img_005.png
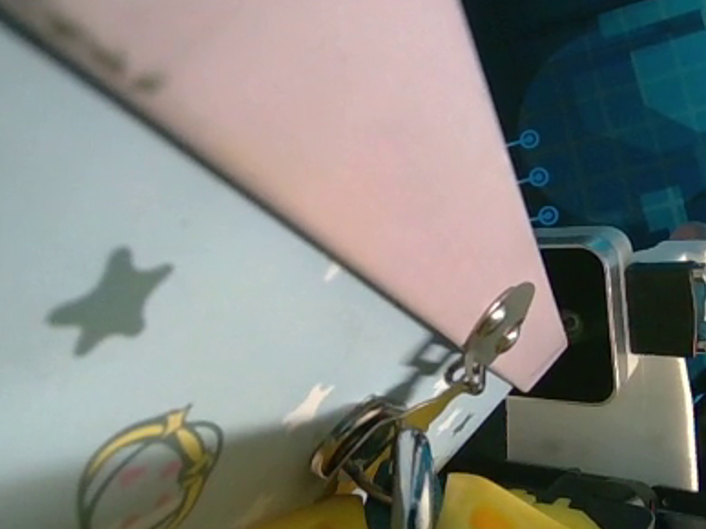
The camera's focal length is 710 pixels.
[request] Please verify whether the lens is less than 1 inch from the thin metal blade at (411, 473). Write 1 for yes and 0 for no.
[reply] 0
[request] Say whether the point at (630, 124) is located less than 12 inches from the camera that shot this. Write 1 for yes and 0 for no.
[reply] 0
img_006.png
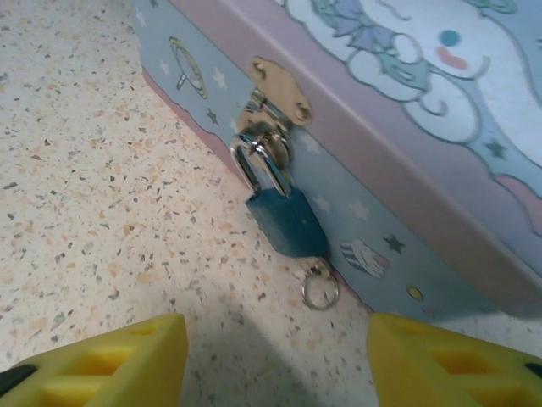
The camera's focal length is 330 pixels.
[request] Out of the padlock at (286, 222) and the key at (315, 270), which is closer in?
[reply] The padlock.
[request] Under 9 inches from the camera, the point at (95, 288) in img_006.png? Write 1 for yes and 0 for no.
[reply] 1
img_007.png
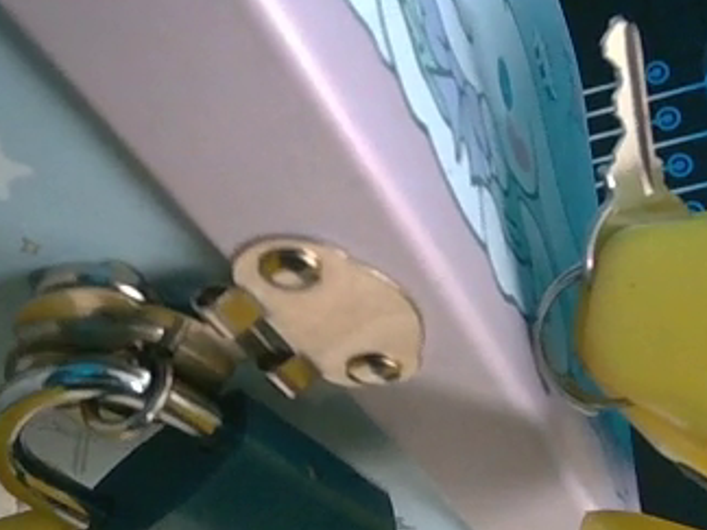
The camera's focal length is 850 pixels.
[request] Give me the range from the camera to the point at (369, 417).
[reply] 3.4 inches.
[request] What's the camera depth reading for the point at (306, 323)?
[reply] 2.8 inches.
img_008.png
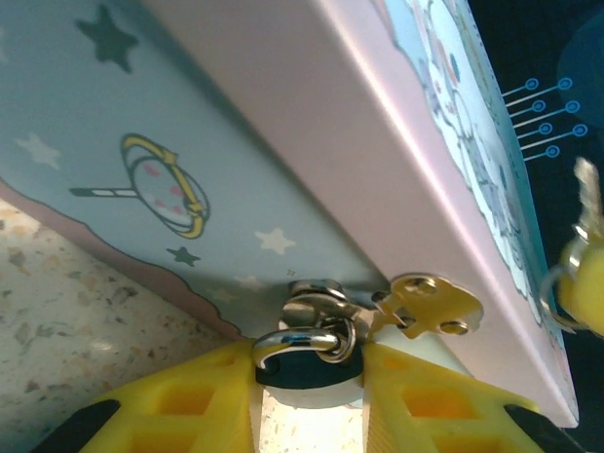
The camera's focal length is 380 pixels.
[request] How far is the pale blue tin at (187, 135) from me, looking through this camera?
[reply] 2.0 inches.
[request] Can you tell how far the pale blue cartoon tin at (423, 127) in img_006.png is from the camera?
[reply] 3.0 inches.
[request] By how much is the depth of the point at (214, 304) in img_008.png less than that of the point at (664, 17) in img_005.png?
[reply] 20.9 inches.
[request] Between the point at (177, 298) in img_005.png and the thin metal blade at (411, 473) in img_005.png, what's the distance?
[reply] 1.3 inches.
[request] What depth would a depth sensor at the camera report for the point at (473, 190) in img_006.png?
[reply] 2.8 inches.
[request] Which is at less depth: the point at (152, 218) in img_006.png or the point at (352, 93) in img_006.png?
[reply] The point at (352, 93) in img_006.png.
